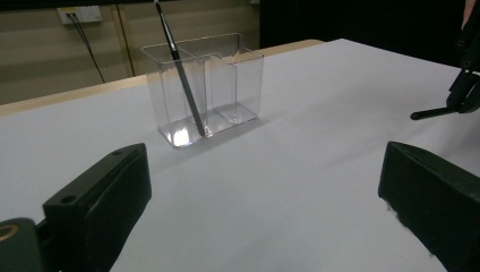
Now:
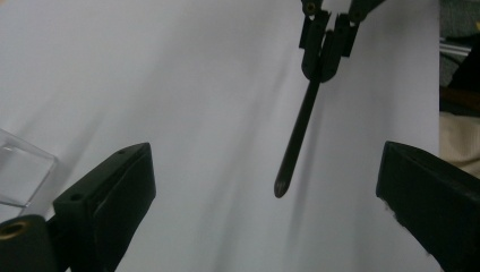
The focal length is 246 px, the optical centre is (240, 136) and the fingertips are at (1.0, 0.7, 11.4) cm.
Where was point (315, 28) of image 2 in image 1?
[466, 76]
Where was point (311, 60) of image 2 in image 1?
[456, 96]
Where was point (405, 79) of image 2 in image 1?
out of view
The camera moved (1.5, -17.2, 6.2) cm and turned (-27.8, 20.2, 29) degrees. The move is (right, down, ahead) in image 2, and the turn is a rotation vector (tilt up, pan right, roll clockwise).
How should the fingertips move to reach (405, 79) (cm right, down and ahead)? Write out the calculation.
Match in image 1: out of view, so can't triangulate
Depth by eye ≈ 23.4 cm
Right of the camera ≈ 15.9 cm
Down from the camera ≈ -5.4 cm
From the fingertips = (right, down, depth) − fingertips = (15.9, -5.4, 23.4) − (1.0, 0.7, 11.4) = (14.9, -6.1, 12.0) cm
Between the fingers? no
